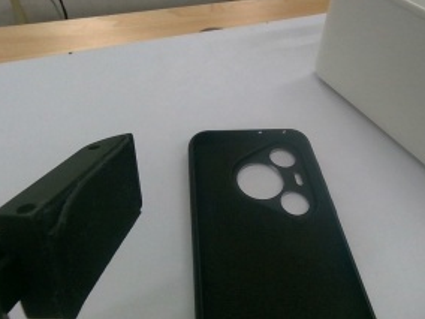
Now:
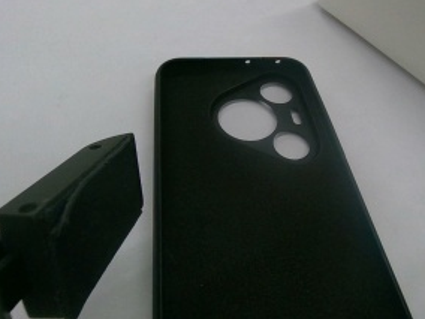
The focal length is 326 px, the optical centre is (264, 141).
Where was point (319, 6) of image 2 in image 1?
[317, 76]
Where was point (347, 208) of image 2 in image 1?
[338, 256]
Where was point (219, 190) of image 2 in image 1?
[240, 241]
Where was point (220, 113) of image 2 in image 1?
[239, 175]
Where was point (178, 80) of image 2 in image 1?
[207, 147]
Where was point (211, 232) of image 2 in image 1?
[235, 274]
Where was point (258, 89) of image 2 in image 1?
[268, 154]
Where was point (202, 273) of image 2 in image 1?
[229, 305]
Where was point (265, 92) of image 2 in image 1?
[274, 157]
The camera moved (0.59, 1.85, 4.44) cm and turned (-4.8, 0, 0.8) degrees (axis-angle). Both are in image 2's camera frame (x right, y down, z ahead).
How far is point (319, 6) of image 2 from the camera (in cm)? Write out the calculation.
Same point in image 1: (317, 76)
Lens distortion: small
With the camera's turn undone = (317, 76) rotated by (4.8, 0, -0.8) degrees = (317, 46)
Disparity in y = 46 − 6 = 40 px
Pixels from centre = 46 − 141 = -95 px
Depth = (focal length × move down − pixels from centre × move ahead) ÷ disparity = (326 × 1.85 − (-95) × 4.44) ÷ 40 = (603.1 − (-421.8)) ÷ 40 = 1024.9 ÷ 40 = 25.6 cm
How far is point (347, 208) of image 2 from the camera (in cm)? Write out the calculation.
Same point in image 1: (338, 256)
Lens distortion: small
With the camera's turn undone = (338, 256) rotated by (4.8, 0, -0.8) degrees = (338, 225)
Disparity in y = 225 − 208 = 17 px
Pixels from centre = 225 − 141 = 84 px
Depth = (focal length × move down − pixels from centre × move ahead) ÷ disparity = (326 × 1.85 − 84 × 4.44) ÷ 17 = (603.1 − 372.96) ÷ 17 = 230.14 ÷ 17 = 13.5 cm
